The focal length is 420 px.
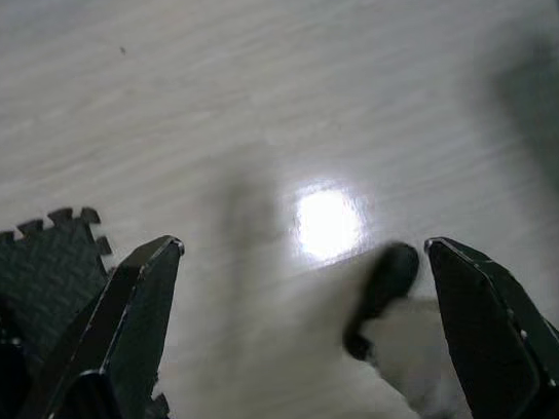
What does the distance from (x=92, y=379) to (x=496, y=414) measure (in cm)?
7.1

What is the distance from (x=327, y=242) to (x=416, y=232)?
0.458 ft

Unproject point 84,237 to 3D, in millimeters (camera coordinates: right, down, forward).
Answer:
(-303, 44, 648)

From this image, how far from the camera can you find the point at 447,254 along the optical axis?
10.1 centimetres

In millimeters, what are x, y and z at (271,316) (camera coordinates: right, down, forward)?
(-12, 162, 637)

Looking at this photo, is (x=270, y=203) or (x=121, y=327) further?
(x=270, y=203)

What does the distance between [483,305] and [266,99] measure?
1.929 feet

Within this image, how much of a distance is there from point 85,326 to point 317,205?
572 millimetres

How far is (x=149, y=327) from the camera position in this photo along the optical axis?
0.282 feet

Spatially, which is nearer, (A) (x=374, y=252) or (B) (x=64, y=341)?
(B) (x=64, y=341)

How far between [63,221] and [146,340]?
646 millimetres

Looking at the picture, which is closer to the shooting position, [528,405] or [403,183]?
[528,405]

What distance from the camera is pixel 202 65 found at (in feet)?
2.109

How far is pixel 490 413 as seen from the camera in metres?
0.080

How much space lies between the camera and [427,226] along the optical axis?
2.120 feet

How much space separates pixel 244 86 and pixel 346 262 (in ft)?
1.024

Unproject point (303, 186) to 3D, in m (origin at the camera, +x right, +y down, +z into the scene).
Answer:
(0.036, -0.036, 0.637)

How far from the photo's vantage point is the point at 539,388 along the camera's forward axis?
0.067 m

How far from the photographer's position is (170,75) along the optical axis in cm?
64.7

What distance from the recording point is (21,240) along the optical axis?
652mm

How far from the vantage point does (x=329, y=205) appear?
63.8cm
